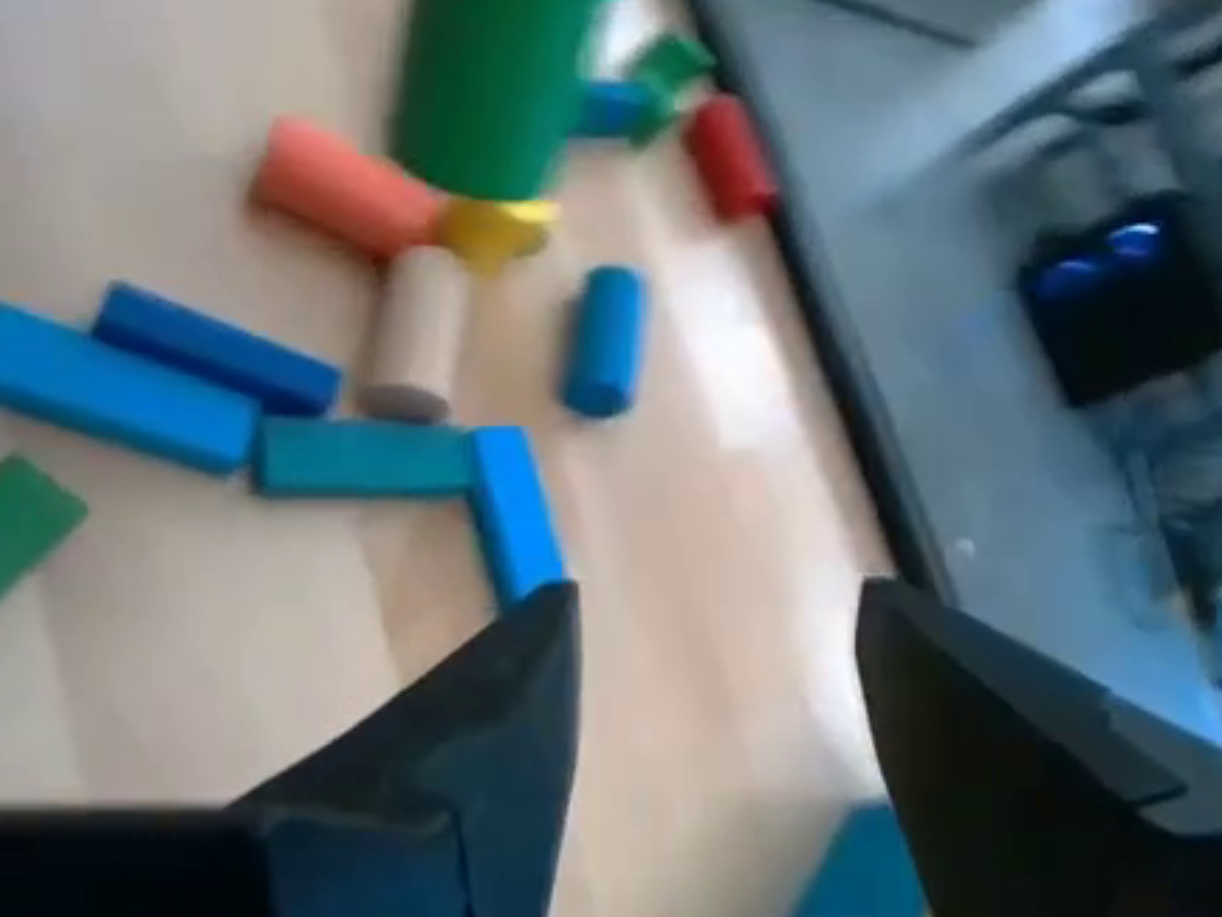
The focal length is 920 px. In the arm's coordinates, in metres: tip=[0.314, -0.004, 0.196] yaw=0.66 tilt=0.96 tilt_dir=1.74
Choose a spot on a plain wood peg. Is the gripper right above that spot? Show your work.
Plain wood peg: pixel (407, 325)
Going straight down, the gripper lands at: (254, 796)
Gap right in the picture ≈ 0.019 m
Gap up in the picture ≈ 0.156 m
Picture right, in the arm's axes = (cos(yaw), sin(yaw)) = (cos(0.66), sin(0.66)) = (0.790, 0.613)
Picture up, in the arm's axes = (-sin(yaw), cos(yaw)) = (-0.613, 0.790)
Move = gap right * picture right + gap up * picture up = 0.019 * (0.790, 0.613) + 0.156 * (-0.613, 0.790) = (-0.081, 0.135) m
Goal = tip + move = (0.314, -0.004) + (-0.081, 0.135) = (0.233, 0.131) m
Length of the move = sqrt((-0.081)^2 + 0.135^2) = 0.157 m
Lined up (within 0.02 m)? 0.157 >= 0.02, so no
